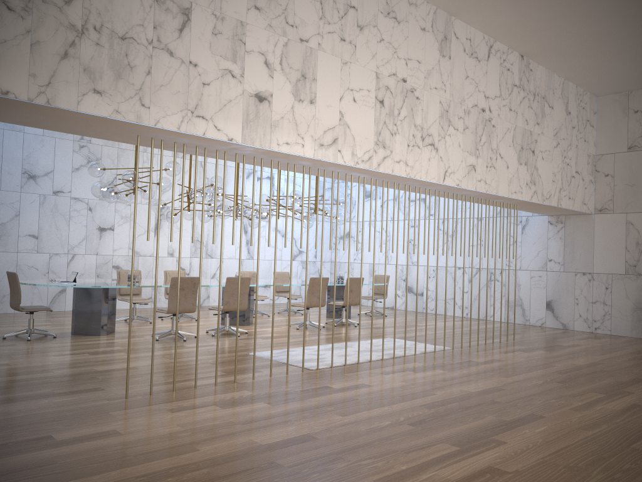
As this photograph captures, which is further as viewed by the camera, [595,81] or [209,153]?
[595,81]

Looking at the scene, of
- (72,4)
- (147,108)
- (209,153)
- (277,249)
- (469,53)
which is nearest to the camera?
(72,4)

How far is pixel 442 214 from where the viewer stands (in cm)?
1460

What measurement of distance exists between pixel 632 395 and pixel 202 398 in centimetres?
457

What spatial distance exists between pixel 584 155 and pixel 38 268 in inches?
459

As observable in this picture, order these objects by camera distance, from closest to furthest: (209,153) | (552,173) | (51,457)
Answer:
(51,457) → (209,153) → (552,173)

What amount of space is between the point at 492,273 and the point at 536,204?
11.5ft

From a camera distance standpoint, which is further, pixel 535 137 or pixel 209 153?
pixel 535 137

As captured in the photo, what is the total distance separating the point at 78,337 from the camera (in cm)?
862

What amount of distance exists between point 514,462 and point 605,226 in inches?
363

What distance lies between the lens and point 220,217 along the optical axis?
10239 mm

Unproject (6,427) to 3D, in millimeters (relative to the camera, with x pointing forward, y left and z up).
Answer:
(4197, 2373, -1408)

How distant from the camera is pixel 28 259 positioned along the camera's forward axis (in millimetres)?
11659

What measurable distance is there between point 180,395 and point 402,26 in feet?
17.7

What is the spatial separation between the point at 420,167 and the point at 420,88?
3.62 feet

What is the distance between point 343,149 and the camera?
6672 millimetres

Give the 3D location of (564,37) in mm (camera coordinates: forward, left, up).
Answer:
(8834, -3870, 3233)

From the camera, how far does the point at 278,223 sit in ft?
53.1

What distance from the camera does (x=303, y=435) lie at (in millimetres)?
4272

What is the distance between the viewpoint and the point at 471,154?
856cm

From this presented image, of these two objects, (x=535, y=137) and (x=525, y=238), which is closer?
(x=535, y=137)

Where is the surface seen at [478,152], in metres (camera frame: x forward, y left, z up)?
(8.71, -2.47, 1.39)

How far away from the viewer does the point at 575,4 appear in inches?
304
